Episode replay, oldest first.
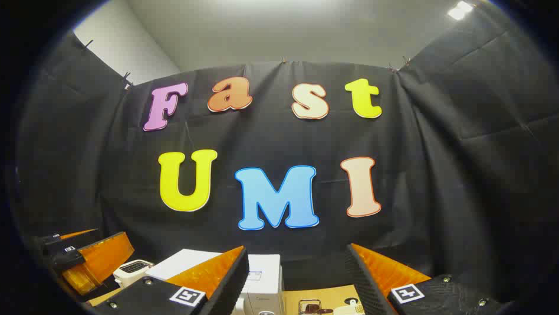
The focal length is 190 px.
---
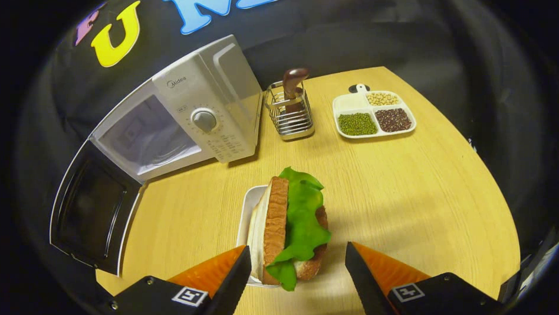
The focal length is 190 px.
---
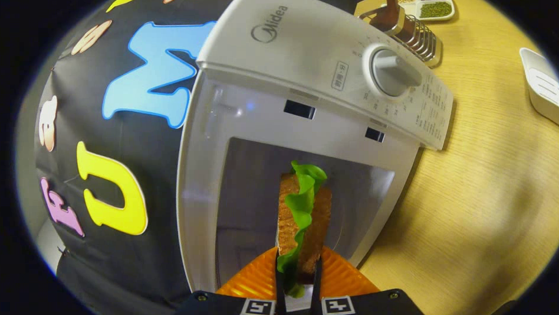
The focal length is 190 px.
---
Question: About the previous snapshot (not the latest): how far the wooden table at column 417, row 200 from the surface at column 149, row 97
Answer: 18.7 in

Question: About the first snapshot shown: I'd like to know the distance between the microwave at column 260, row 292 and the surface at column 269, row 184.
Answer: 20.0 in

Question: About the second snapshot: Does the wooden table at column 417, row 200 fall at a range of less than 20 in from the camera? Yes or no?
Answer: yes

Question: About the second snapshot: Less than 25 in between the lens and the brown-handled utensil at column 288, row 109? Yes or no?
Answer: yes

